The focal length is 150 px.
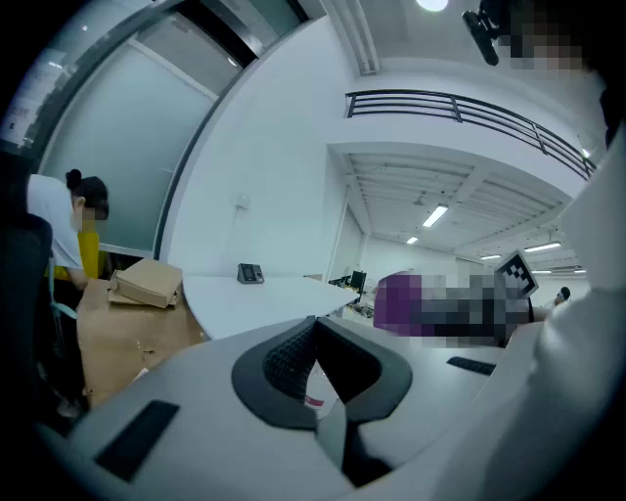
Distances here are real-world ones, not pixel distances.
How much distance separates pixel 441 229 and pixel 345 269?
3313 millimetres

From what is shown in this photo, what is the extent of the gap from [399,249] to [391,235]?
66.2cm

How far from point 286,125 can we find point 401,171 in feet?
6.953

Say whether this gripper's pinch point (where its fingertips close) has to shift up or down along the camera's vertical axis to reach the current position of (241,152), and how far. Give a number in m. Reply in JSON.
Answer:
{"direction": "up", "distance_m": 0.680}

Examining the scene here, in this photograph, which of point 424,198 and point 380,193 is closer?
point 424,198

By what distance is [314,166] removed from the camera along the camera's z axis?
63.15 inches

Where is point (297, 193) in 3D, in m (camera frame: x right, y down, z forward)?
(-0.165, -0.565, 1.445)

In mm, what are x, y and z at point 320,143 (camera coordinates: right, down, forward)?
(79, -1311, 1607)

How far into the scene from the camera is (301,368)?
80 mm

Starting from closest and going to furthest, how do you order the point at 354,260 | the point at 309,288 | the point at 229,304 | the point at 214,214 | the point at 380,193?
the point at 229,304 → the point at 214,214 → the point at 309,288 → the point at 380,193 → the point at 354,260

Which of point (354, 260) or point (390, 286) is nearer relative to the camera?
point (390, 286)

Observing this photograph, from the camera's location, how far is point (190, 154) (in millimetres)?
709

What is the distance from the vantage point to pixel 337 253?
3627 millimetres

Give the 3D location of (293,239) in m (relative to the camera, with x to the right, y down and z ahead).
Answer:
(-0.212, -0.099, 1.544)

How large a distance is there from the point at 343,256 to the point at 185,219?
3939 mm

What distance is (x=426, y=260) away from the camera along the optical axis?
4.972m

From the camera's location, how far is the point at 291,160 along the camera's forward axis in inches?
49.36

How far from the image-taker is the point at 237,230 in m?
0.931

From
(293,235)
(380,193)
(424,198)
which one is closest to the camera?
(293,235)

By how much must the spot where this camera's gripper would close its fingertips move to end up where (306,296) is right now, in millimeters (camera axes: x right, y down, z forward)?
(-57, 261, 838)

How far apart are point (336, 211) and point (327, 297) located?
1893 mm

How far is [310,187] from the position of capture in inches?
64.15

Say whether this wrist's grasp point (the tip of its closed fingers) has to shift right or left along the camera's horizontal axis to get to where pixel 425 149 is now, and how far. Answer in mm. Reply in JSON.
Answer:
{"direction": "right", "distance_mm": 1295}

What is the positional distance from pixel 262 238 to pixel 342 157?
1817mm

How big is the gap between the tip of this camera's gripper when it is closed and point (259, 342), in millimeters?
55

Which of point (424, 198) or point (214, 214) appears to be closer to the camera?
point (214, 214)

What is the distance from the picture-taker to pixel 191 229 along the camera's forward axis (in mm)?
645
